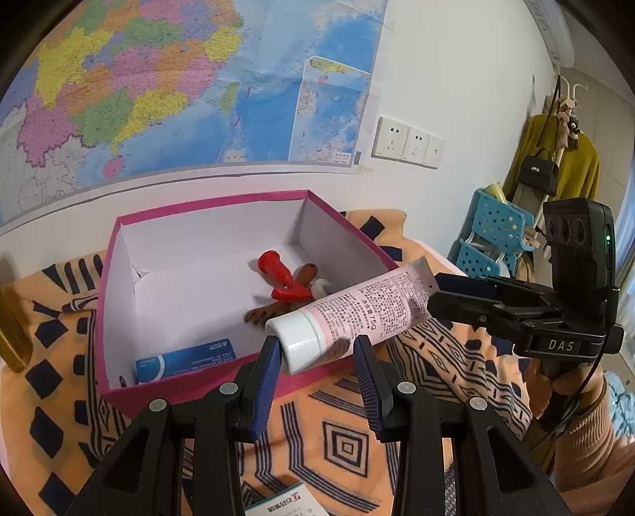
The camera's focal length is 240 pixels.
Input: how far away is pixel 268,71 from the white cap near 298,340
Output: 35cm
Input: Is pixel 131,375 more distant from the camera than 10cm?
Output: yep
Input: I'd like to know the distance between the small blue carton near 187,359 and pixel 131,375.
Output: 6cm
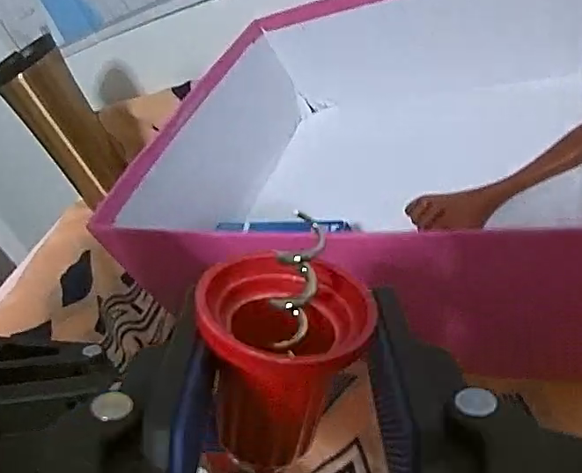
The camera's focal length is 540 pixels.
Input: how far away is pixel 327,168 from pixel 280,365
Output: 34cm
Input: Is pixel 211,377 more distant from the camera than 5cm?
Output: yep
Input: I'd like to know the distance between pixel 557,303 and pixel 395,277.
Output: 6cm
